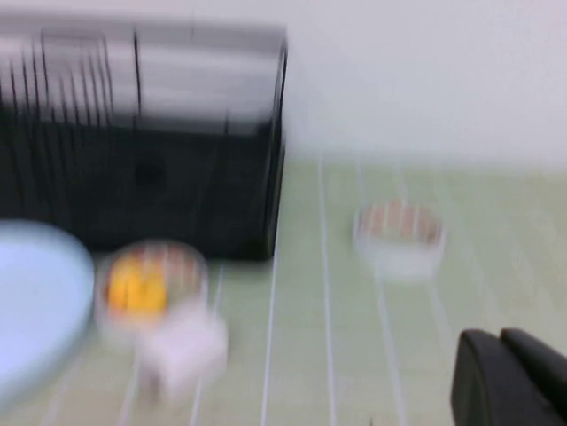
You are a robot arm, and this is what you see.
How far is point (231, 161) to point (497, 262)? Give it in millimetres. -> 322 mm
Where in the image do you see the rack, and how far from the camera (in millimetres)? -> (142, 134), 703 mm
